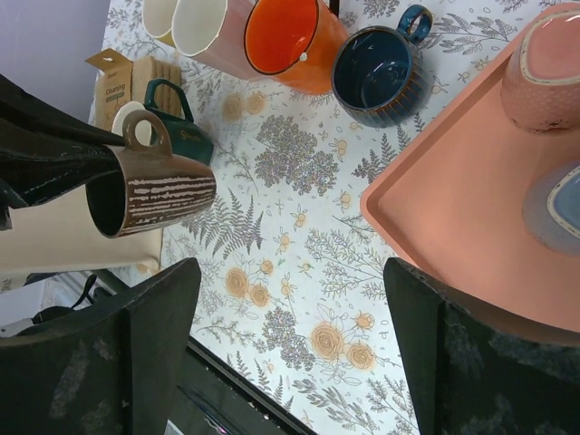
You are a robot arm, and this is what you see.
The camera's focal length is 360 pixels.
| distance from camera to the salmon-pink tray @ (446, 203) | 32.1 centimeters |
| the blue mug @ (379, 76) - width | 8.0 centimeters |
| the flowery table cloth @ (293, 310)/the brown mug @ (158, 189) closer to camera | The brown mug |
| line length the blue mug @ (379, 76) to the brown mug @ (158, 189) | 25.2 centimeters |
